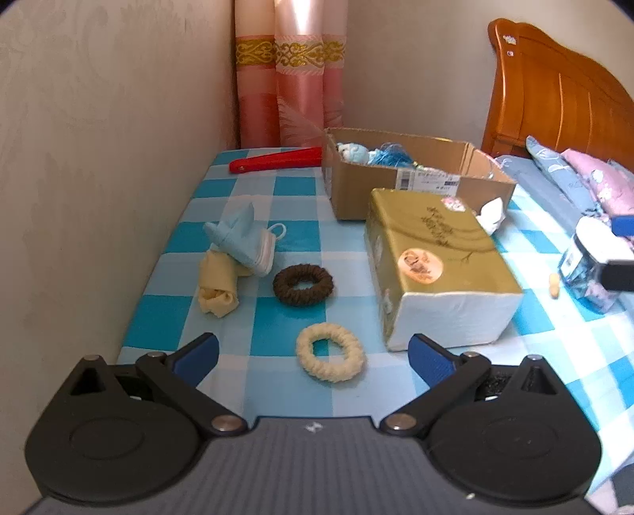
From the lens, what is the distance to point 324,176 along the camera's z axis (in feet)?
1.258

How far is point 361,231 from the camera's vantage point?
308 mm

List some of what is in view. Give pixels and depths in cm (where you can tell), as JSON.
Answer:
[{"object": "blue-checked tablecloth", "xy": [293, 185], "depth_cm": 38.4}, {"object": "cream knitted hair ring", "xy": [329, 352]}]

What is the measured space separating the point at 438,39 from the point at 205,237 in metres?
1.170

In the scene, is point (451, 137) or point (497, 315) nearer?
point (497, 315)

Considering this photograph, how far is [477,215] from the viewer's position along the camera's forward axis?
31.3 centimetres

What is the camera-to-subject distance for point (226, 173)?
0.417 meters

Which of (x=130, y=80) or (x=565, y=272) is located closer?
(x=130, y=80)

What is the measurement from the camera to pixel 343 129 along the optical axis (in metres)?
0.372

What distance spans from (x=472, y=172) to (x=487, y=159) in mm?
42

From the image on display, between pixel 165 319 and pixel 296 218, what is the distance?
17.7cm

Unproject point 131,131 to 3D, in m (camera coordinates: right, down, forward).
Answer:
(-0.156, -0.116, 0.198)

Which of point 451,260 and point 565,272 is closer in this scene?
point 451,260

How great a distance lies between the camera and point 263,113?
564 millimetres

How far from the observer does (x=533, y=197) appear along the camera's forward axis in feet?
2.470

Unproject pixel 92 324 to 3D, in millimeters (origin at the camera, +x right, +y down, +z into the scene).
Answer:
(-153, 40, 160)

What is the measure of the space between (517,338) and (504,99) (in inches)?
42.61

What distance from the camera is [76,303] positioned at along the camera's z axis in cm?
14.3
